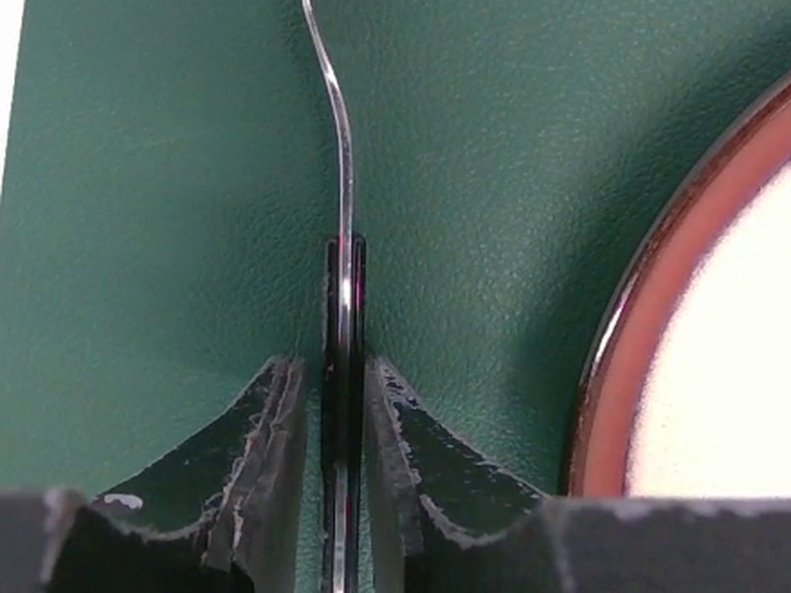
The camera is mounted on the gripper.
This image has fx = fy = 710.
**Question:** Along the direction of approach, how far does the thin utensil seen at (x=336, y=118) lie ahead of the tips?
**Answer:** 0.041 m.

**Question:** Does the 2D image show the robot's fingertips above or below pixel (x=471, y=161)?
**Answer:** Below.

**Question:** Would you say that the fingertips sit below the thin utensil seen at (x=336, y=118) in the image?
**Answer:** Yes.

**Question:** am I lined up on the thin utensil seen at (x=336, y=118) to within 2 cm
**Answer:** no

